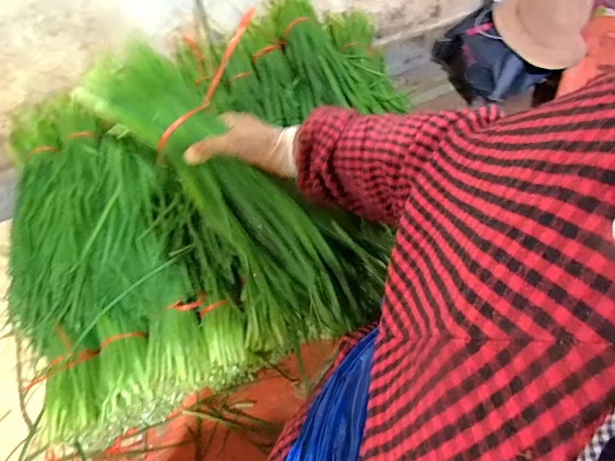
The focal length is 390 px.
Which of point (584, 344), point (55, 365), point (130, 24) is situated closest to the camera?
point (584, 344)

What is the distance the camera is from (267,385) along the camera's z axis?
79.7 cm

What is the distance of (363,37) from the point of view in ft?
3.04

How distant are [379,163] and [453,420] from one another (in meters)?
0.26

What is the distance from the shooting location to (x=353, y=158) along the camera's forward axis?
1.300 feet

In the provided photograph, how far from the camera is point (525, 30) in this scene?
1.01 metres

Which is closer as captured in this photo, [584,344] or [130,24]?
[584,344]

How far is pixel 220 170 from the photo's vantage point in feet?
1.50

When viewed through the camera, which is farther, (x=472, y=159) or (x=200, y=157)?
(x=200, y=157)

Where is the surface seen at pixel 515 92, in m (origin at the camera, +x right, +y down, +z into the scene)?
(0.598, -0.397, 1.112)

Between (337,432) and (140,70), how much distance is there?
1.487ft

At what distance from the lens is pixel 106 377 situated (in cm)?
62.2

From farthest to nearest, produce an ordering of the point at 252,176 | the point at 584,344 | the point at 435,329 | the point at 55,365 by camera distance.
the point at 55,365 > the point at 252,176 > the point at 435,329 > the point at 584,344

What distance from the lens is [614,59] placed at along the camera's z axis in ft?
3.35

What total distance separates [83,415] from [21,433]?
0.33m

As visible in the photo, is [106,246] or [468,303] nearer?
[468,303]

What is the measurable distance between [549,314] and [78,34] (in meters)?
0.91

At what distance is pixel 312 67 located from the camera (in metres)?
0.75

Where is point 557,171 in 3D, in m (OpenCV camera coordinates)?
(0.108, -0.026, 0.167)

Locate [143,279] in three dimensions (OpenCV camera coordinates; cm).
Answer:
(-27.7, 8.3, 65.8)

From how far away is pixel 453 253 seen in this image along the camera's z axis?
0.22 metres

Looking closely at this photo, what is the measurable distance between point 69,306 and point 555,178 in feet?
2.39

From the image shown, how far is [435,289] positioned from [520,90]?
112.0 centimetres
